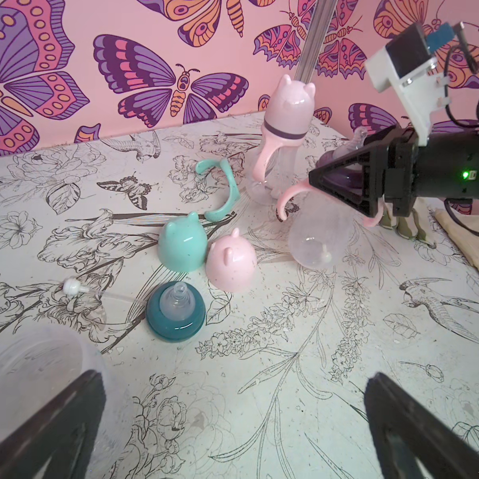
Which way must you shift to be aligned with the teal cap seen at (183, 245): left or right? Left
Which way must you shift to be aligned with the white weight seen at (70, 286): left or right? Left
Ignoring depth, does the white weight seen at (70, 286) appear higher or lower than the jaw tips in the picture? Higher
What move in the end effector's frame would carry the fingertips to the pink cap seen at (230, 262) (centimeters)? 0.7 cm left, then 8.9 cm down, then 21.9 cm forward
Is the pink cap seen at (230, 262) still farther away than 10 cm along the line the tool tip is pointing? Yes
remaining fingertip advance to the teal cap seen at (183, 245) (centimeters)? Approximately 23.4 cm
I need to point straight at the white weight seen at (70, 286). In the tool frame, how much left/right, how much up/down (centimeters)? 18.4 cm left, then 9.6 cm down
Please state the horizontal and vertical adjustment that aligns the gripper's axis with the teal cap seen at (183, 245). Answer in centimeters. 6.6 cm left, then 7.5 cm down
